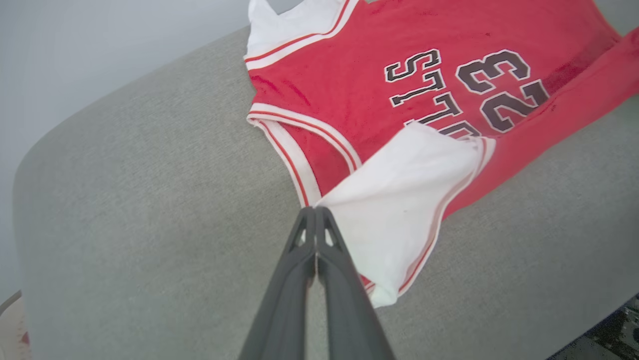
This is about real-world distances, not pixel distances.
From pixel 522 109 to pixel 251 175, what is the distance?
28.7cm

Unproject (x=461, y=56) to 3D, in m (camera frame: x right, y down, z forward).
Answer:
(0.161, -0.132, 0.271)

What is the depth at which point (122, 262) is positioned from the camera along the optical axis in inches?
10.08

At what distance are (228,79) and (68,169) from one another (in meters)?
0.243

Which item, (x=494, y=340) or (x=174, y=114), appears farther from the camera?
(x=174, y=114)

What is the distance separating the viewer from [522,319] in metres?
0.209

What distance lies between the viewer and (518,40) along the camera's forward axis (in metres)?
0.270

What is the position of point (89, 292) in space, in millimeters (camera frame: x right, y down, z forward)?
(-248, 130, 255)

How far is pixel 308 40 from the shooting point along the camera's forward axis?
0.302 metres

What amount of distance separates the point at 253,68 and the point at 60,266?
12.86 inches

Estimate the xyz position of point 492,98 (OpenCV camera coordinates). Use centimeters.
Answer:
(18.4, -7.9, 25.3)

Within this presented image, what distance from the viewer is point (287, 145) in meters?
0.262

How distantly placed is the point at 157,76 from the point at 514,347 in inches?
19.76

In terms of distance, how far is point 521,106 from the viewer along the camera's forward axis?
24.5cm

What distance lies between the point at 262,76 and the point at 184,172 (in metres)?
0.142

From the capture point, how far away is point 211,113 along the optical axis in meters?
0.291

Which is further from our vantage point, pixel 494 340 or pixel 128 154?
pixel 128 154

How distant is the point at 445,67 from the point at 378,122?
0.334 ft

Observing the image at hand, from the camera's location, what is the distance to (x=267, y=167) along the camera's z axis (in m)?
0.258

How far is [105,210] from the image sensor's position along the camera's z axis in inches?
10.93
